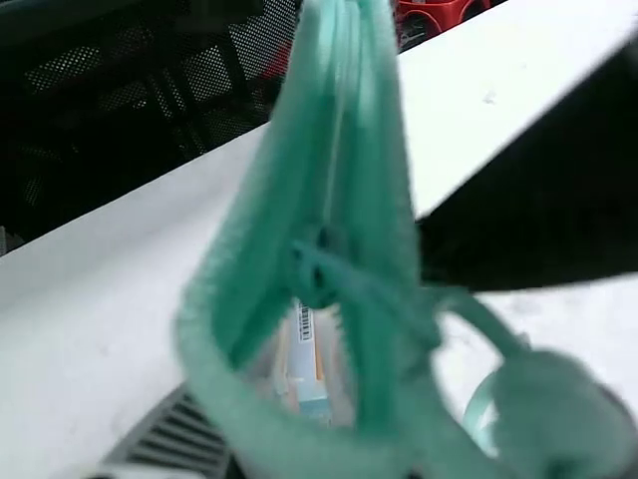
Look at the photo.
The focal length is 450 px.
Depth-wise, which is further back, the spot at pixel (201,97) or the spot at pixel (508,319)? the spot at pixel (201,97)
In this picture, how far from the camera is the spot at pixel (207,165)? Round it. 47 centimeters
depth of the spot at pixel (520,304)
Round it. 27 centimeters
